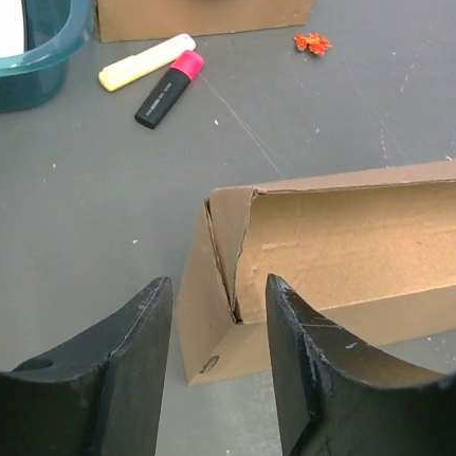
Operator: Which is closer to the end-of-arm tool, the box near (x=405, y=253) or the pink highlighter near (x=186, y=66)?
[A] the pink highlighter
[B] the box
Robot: B
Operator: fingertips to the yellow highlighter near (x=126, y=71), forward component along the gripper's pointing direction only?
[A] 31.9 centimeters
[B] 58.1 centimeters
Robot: A
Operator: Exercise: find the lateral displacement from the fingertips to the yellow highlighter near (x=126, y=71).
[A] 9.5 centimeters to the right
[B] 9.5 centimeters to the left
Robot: B
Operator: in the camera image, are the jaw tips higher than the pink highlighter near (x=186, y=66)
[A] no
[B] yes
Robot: A
